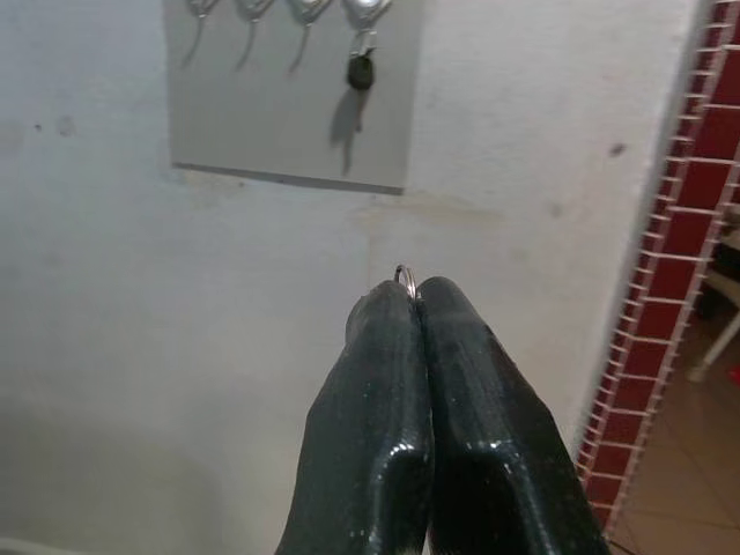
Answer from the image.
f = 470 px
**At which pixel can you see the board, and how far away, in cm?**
(289, 104), 52.3 centimetres

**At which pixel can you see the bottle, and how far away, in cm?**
I don't see any bottle in this image.

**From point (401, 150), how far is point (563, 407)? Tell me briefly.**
approx 39.5 centimetres

